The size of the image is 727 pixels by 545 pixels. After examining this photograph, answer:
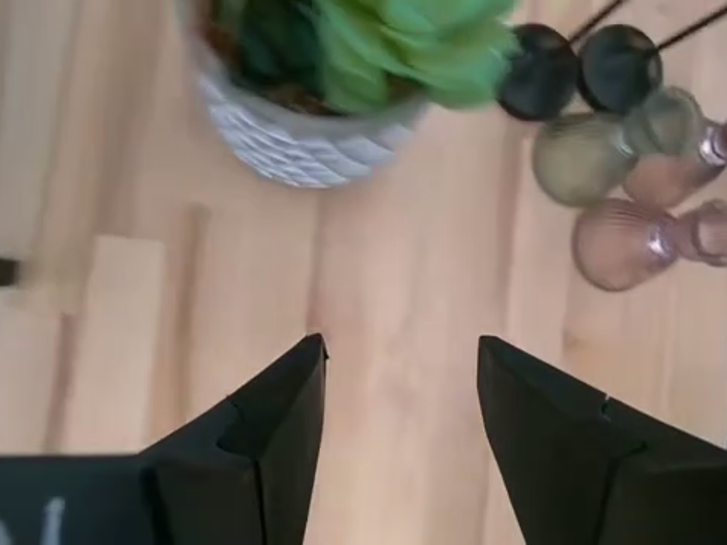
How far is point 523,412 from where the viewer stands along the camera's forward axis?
82mm

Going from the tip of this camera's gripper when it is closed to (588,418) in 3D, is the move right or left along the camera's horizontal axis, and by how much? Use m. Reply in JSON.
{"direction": "right", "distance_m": 0.022}

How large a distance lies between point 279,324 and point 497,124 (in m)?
0.206

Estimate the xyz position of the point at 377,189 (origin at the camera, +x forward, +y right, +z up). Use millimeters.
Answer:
(331, 10, 55)

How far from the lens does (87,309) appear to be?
29.4 cm

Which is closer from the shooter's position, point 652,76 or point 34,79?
point 34,79

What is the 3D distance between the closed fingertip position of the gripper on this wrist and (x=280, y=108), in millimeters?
128

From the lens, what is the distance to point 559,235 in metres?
0.355

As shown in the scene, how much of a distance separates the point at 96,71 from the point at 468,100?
0.237m

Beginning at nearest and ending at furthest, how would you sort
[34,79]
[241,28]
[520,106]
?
[241,28]
[34,79]
[520,106]

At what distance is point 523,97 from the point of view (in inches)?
13.57

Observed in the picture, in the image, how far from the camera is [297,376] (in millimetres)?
83

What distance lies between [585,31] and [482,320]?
0.228 metres

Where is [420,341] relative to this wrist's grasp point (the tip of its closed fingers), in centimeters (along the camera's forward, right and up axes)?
(22.5, 2.9, -2.7)

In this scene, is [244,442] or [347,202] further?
[347,202]

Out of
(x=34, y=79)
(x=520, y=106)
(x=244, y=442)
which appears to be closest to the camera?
(x=244, y=442)

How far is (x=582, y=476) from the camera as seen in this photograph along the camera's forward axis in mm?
65

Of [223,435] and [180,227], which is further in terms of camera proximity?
[180,227]

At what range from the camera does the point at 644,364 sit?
0.368 meters

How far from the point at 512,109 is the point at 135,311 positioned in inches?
11.27

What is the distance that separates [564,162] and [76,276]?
1.058 ft

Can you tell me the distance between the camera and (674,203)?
0.370 meters

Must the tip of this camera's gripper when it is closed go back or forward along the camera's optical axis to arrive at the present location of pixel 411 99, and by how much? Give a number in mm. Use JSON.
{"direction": "forward", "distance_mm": 90}

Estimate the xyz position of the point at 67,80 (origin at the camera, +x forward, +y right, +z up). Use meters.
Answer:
(0.296, -0.180, 0.117)

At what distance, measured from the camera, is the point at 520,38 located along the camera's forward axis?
339mm

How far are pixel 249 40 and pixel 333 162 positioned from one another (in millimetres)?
79

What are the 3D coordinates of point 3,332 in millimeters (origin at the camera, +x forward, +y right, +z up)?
(285, -212, -35)
